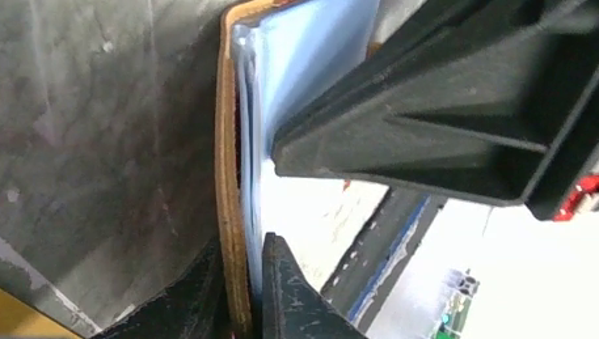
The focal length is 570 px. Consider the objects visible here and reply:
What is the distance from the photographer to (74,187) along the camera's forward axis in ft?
0.410

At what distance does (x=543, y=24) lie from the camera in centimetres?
14.4

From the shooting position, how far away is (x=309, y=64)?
0.180 meters

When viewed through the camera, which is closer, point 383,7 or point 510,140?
point 510,140

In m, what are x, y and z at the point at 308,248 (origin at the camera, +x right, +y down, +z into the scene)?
(0.004, 0.036, 0.262)

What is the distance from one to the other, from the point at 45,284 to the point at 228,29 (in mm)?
78

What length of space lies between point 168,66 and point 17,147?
0.138 feet

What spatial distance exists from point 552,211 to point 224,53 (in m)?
0.111

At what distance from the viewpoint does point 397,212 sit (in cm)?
36.6

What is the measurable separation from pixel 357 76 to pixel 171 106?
5.7 cm

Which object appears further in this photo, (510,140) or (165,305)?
(510,140)

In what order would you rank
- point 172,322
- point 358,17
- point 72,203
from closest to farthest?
point 172,322 → point 72,203 → point 358,17

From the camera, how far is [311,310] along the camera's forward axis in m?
0.092

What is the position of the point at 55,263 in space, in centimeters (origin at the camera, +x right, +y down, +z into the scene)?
(-5.7, 2.2, 12.9)

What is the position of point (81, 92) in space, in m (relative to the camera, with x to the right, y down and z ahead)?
(-0.046, -0.016, 0.117)

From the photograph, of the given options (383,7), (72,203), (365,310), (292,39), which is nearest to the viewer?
(72,203)

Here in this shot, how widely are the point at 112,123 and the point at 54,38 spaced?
26 millimetres

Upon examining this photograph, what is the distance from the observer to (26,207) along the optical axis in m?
0.116

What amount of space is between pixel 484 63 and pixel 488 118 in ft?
0.066

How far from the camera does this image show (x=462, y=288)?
84.6 cm

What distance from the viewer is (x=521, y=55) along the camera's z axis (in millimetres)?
162

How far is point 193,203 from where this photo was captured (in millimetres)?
168

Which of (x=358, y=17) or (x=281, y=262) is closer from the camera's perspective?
(x=281, y=262)
